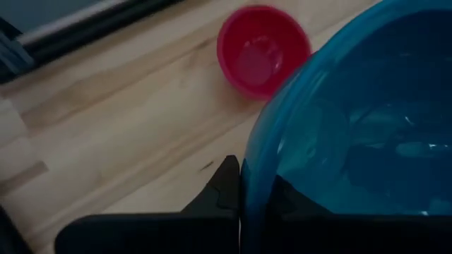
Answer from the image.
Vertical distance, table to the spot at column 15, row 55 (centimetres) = 3.3
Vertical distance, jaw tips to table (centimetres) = 18.3
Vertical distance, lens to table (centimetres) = 29.0
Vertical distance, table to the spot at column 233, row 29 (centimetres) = 4.2
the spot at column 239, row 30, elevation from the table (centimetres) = 3.7
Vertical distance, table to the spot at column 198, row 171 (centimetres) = 0.0
